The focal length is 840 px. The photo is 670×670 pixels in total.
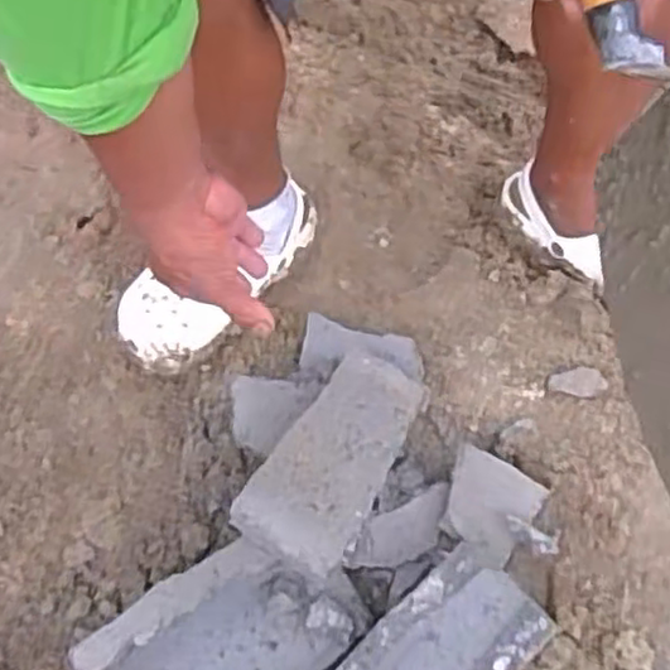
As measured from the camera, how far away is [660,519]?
0.725 metres

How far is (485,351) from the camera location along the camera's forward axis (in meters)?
0.810

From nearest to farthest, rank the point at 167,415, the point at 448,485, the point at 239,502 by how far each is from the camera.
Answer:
the point at 239,502, the point at 448,485, the point at 167,415

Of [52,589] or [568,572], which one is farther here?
[52,589]

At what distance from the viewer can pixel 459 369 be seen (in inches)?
31.90

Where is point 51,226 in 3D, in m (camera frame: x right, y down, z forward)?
(-0.318, -0.123, 0.945)

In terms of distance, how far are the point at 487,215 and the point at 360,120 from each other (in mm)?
219

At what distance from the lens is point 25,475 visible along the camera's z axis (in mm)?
834

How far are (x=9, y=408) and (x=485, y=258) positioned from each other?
1.669ft

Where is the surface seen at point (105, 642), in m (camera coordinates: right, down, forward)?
(-0.174, 0.233, 0.651)

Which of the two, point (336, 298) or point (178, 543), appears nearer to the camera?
point (178, 543)

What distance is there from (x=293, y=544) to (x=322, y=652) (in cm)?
13.2

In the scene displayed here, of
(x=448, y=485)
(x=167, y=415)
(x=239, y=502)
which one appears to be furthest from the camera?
(x=167, y=415)

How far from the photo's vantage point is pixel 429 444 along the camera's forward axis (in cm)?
79.3

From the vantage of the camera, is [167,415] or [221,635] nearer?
[221,635]

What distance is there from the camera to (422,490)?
2.480ft

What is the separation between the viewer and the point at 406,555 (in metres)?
0.749

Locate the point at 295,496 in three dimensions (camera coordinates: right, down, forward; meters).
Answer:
(-0.030, 0.126, 0.667)

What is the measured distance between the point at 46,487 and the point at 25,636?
0.135m

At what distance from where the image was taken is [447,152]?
0.964 m

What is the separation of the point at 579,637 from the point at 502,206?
43.1cm

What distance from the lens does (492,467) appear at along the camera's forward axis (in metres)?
0.742

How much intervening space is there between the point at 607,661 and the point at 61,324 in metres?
0.617
